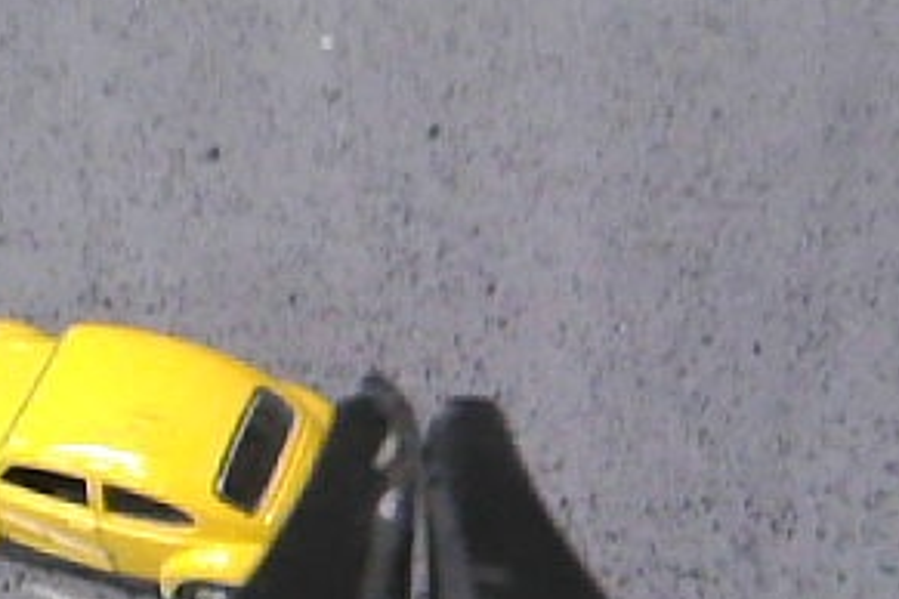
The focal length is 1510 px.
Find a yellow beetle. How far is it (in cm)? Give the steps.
Position in the image: (118, 449)
Opposite edges: (68, 560), (128, 327)
Size in the image = sqrt((128 - 68)^2 + (560 - 327)^2) = 241 px
Actual size: about 4.8 cm
Depth = focal length * actual size / size in the image = 1510 * 4.8 / 241 = 30.1 cm
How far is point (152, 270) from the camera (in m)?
0.378
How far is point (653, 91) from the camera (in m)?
0.414
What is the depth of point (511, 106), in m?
0.413
